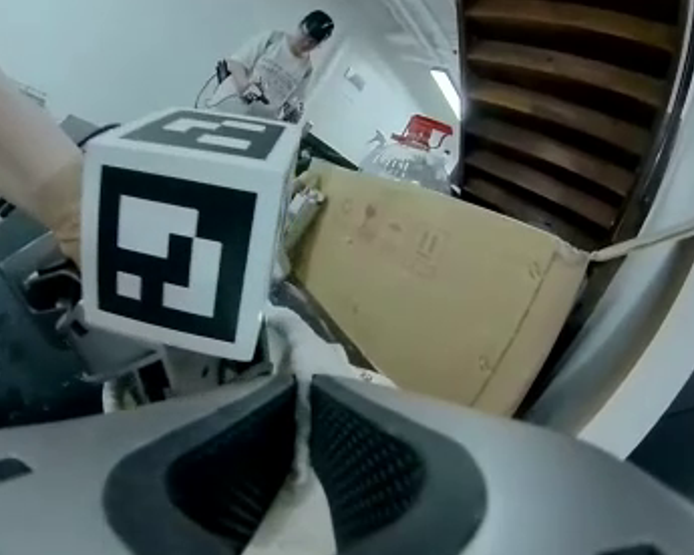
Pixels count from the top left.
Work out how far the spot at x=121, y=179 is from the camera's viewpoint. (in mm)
67 mm
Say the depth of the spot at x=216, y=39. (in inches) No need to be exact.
67 in
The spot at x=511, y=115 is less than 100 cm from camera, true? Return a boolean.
False
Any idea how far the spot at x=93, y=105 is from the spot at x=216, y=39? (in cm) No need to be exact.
106 cm
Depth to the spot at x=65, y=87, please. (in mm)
1292 mm
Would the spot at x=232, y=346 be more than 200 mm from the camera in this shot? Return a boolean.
False
